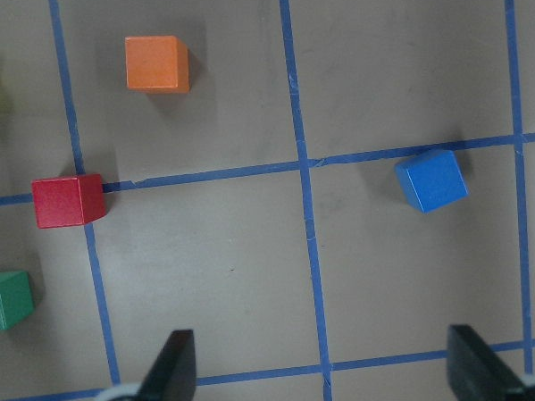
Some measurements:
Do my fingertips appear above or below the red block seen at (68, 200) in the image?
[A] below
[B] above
[A] below
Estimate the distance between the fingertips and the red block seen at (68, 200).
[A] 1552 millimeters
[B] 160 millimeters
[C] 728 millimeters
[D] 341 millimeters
[D] 341 millimeters
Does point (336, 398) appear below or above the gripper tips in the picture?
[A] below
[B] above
[A] below
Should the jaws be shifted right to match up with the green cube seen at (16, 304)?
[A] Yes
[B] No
[B] No
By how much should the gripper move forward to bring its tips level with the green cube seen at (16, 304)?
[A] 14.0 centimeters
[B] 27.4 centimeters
[B] 27.4 centimeters
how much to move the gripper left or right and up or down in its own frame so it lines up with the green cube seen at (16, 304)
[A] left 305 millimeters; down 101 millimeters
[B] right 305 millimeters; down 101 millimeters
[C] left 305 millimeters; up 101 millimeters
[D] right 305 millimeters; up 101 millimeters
[A] left 305 millimeters; down 101 millimeters
